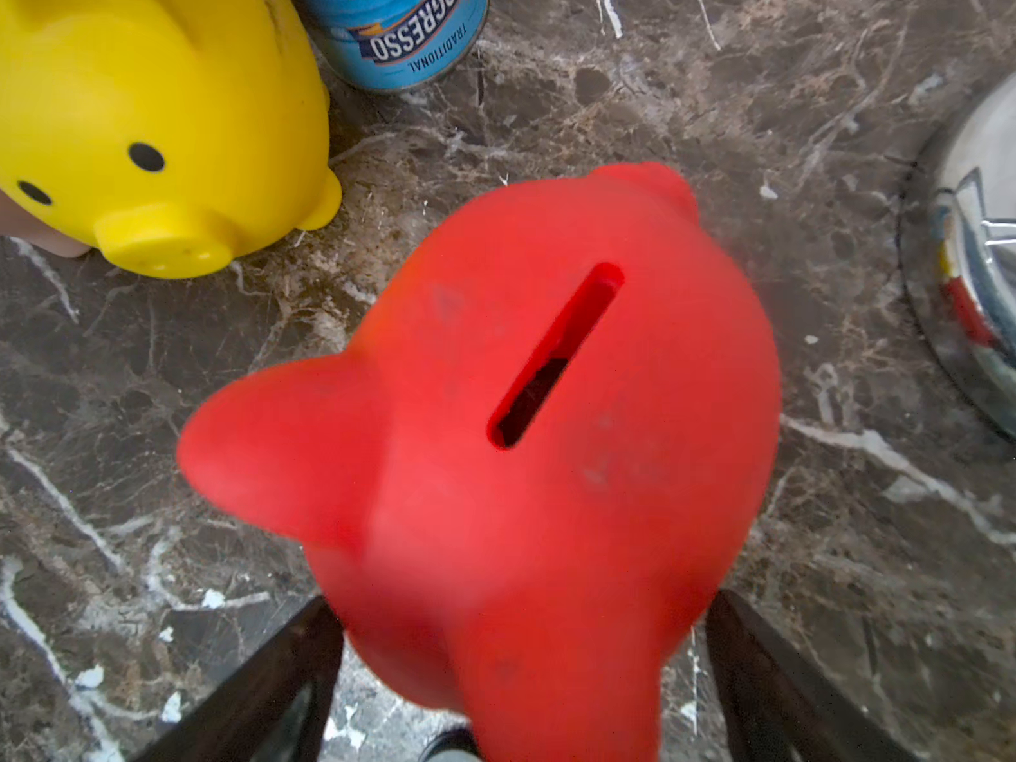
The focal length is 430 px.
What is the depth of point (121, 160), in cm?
11.7
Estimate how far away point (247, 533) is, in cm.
17.5
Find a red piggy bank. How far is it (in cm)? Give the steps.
Pixel: (510, 470)
Edges: (395, 277), (675, 646)
Apparent span = √((675 − 395)² + (646 − 277)²) = 463 px
Physical span ≈ 7.4 cm
Depth = focal length × physical span / apparent span = 430 × 7.4 / 463 = 6.9 cm
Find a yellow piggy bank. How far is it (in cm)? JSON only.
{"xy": [137, 109], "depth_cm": 11.2}
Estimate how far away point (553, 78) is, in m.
0.192
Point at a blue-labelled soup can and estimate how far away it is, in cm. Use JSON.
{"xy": [390, 36], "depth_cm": 17.4}
